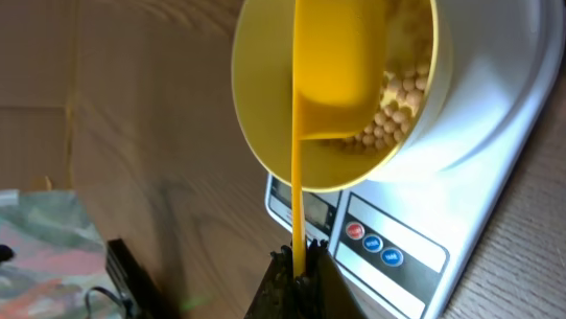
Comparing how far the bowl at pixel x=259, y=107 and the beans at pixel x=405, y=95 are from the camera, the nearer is the beans.
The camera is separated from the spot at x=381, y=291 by 21 centimetres.
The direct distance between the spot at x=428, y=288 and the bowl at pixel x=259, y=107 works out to 14 centimetres.
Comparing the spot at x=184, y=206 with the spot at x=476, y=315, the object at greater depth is the spot at x=184, y=206.
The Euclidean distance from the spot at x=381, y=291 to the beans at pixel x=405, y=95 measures 12 centimetres.
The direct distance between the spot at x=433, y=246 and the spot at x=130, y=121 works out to 50 centimetres.
